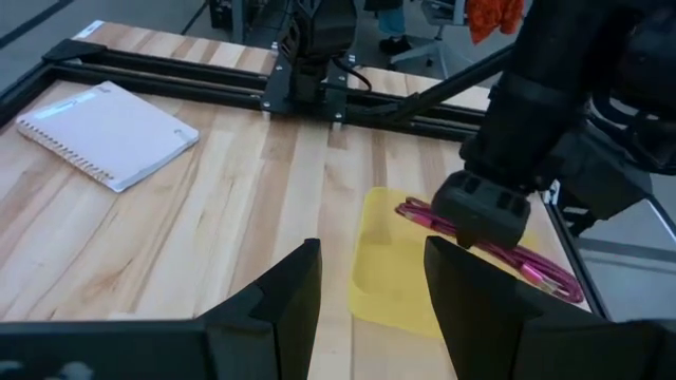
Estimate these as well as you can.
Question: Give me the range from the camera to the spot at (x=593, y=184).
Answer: 23.1 cm

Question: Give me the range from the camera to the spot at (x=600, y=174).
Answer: 22.5 cm

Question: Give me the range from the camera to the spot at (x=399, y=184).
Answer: 47.2 cm

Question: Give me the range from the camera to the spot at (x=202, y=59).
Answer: 58.2 cm

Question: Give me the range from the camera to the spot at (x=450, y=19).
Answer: 203.4 cm

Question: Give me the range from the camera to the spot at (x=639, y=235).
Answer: 168.9 cm

